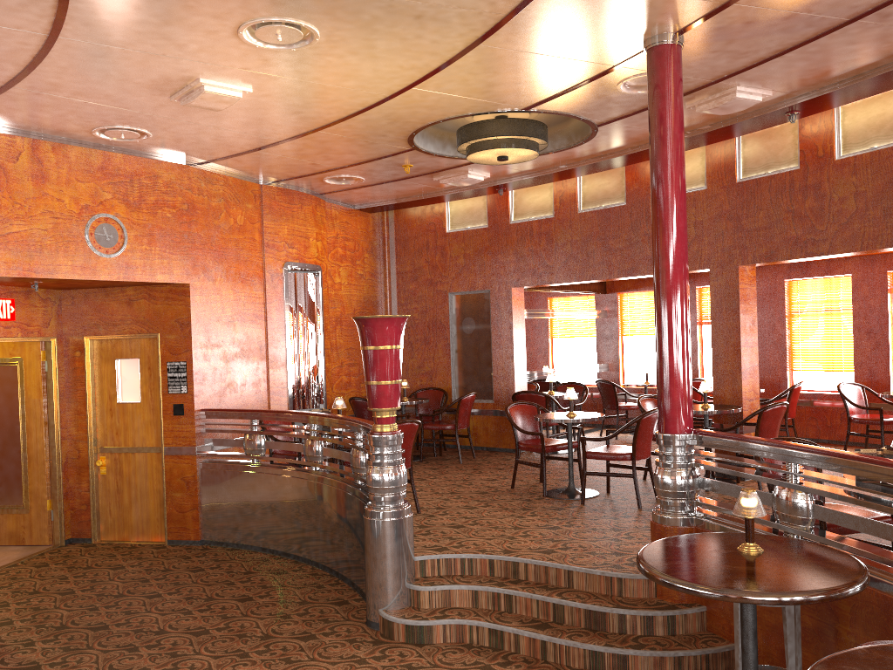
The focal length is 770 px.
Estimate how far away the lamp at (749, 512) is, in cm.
314.8
